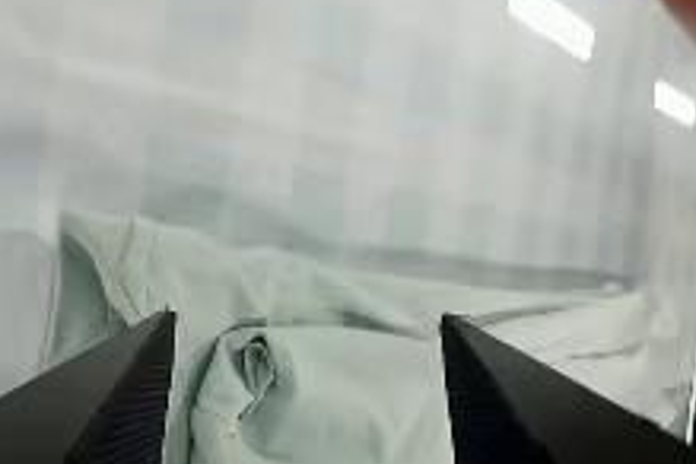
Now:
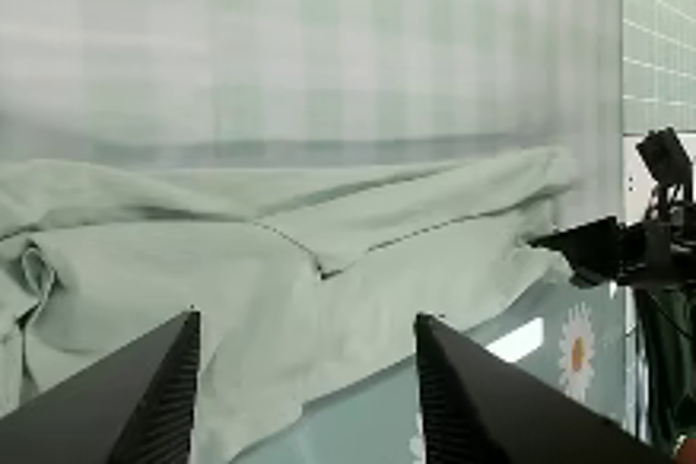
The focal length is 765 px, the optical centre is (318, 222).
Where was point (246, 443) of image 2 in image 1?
out of view
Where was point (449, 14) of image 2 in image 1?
[584, 149]
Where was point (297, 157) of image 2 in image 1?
[446, 273]
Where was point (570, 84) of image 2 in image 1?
[669, 231]
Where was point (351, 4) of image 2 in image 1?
[510, 128]
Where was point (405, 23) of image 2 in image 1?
[549, 153]
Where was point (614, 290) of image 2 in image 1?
hidden
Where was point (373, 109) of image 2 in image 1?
[513, 234]
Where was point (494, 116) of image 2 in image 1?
[606, 254]
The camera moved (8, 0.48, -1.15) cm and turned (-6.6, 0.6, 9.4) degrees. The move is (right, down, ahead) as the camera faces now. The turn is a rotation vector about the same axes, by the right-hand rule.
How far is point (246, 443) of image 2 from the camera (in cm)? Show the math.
In image 1: out of view, so can't triangulate
Depth ≈ 41.4 cm
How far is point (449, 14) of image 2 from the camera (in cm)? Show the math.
In image 1: (584, 149)
Lens distortion: small
Without the rotation = (584, 149) rotated by (6.6, -0.6, -9.4) degrees = (558, 17)
Disparity in x = 558 - 449 = 109 px
Pixels from centre = 558 - 318 = 240 px
Depth = (focal length · move right - pixels from centre · move ahead) / disparity = (765 · 8 - 240 · (-1.15)) / 109 = (6120 - (-276)) / 109 = 6396 / 109 = 58.7 cm
